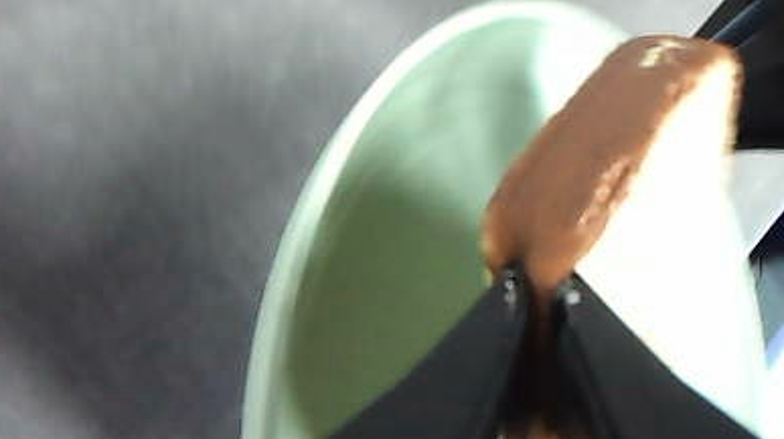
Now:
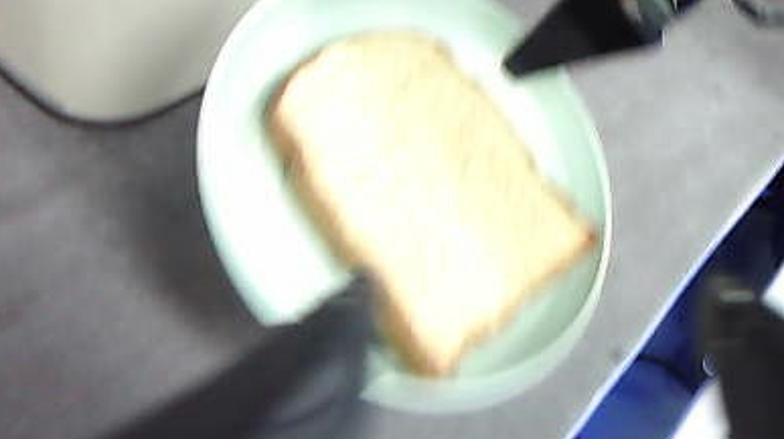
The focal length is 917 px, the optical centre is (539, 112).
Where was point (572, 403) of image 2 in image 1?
hidden
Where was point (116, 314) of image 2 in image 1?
[51, 208]
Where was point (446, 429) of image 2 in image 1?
hidden
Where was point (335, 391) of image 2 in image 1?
on the gripper
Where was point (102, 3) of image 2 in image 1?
out of view
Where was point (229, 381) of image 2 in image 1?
on the gripper
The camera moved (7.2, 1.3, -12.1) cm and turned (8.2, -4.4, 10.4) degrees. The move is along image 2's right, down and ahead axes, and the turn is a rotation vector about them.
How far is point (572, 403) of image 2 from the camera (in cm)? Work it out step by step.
In image 1: hidden, so can't triangulate
Depth ≈ 51.6 cm
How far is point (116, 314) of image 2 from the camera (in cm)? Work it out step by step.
In image 1: (51, 208)
Lens distortion: small
With the camera's turn undone = (51, 208) rotated by (-8.2, 4.4, -10.4) degrees = (161, 418)
Parallax in y = 418 - 314 = 104 px
Pixels from centre = 418 - 112 = 306 px
Depth = (focal length × move down - pixels from centre × move ahead) / parallax = (917 × 1.3 - 306 × (-12.1)) / 104 = (1192.1 - (-3702.6)) / 104 = 4894.7 / 104 = 47.1 cm
